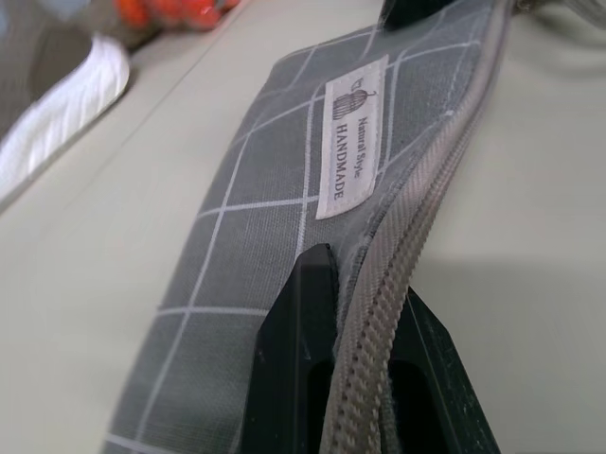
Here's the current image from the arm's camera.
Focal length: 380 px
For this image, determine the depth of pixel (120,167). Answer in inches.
10.0 inches
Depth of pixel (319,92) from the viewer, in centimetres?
14.0 centimetres
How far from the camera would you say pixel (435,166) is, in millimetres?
82 millimetres
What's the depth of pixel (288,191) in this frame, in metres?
0.126 metres
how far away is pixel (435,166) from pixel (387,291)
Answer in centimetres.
3.3 centimetres
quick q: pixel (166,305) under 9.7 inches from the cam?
Yes
